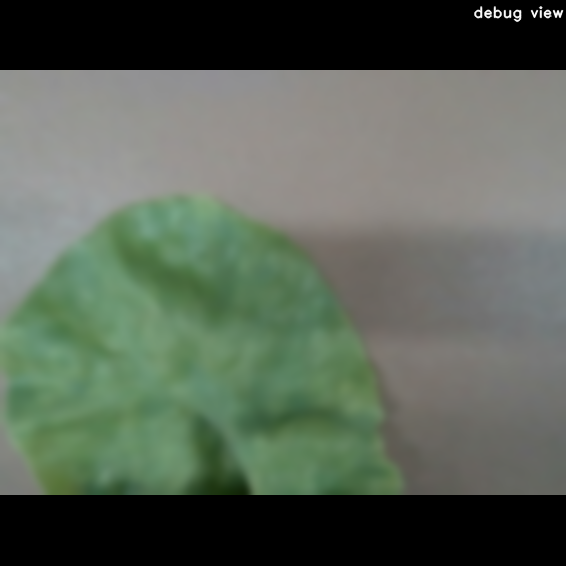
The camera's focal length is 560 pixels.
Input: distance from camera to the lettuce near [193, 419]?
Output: About 15.9 cm
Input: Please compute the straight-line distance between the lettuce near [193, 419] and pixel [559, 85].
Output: About 14.3 cm
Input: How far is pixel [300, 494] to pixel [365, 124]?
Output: About 10.6 cm
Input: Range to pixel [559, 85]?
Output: About 16.5 cm
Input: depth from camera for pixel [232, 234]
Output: About 16.0 cm
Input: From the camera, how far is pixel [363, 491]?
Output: About 15.1 cm
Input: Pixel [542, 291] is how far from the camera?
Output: About 16.6 cm
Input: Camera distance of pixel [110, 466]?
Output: About 15.8 cm
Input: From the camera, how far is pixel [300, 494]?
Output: About 15.0 cm
